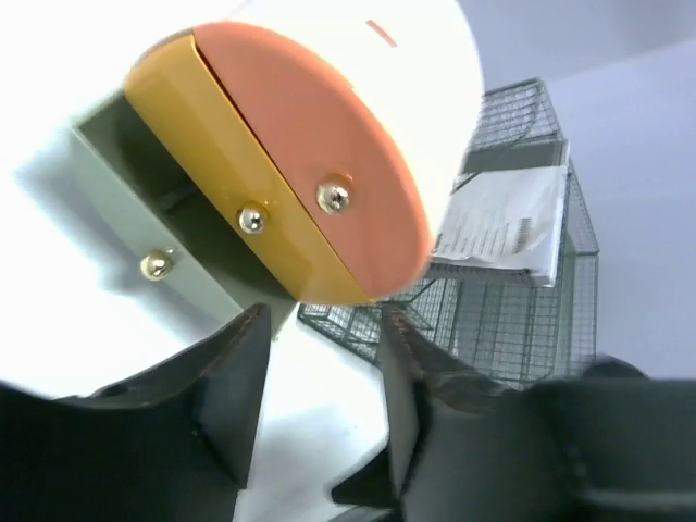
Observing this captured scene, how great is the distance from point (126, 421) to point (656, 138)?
0.903m

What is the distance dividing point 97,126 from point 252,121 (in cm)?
10.3

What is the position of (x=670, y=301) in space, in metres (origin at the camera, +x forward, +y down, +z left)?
(0.687, 0.060, -0.538)

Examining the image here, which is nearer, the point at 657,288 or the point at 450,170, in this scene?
the point at 450,170

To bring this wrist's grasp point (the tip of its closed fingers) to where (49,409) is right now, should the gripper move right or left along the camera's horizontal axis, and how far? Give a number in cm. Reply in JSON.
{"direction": "left", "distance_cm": 2.4}

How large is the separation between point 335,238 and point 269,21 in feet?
0.454

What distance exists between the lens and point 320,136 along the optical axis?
238 millimetres

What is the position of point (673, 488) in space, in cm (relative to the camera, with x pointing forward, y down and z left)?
(3.0, 1.6, -2.3)

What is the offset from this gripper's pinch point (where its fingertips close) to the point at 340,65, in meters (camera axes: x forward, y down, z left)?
(0.064, -0.117, -0.006)

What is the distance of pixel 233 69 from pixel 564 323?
2.488 feet

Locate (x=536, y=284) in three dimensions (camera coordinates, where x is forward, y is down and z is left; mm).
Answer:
(452, 20, -209)

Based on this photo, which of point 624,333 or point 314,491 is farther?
point 624,333

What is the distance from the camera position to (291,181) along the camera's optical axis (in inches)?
10.69

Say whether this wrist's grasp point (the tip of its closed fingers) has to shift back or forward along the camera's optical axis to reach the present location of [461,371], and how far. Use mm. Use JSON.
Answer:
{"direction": "back", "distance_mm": 61}

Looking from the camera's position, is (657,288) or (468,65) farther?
(657,288)

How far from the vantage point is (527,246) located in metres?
0.436

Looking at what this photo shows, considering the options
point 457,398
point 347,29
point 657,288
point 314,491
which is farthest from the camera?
point 657,288

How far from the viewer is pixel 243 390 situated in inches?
4.29

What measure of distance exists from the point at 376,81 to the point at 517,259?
0.280 meters

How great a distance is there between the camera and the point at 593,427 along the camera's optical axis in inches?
1.26

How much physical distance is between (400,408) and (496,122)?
0.530 meters

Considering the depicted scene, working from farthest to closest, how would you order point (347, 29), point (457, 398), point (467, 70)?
point (467, 70)
point (347, 29)
point (457, 398)

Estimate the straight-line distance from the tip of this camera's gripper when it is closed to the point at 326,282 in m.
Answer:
0.194

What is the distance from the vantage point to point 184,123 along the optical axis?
0.887 ft

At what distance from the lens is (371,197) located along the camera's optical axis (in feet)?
0.844

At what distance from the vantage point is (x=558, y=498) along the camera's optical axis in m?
0.035

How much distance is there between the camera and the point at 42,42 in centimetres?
32.6
